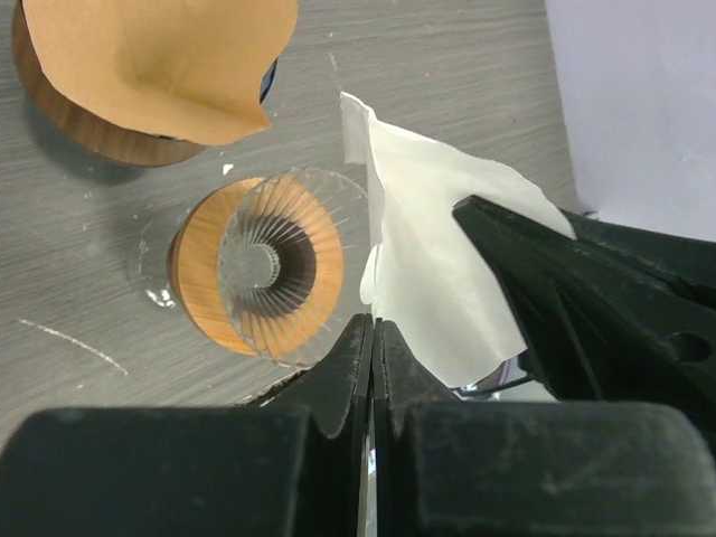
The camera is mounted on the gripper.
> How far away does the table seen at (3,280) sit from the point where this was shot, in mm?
324mm
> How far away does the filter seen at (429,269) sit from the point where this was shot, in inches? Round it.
6in
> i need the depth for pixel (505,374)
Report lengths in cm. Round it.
60cm
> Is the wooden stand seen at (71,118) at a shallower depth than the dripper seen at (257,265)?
yes
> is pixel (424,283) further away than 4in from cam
yes
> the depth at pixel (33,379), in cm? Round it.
33cm
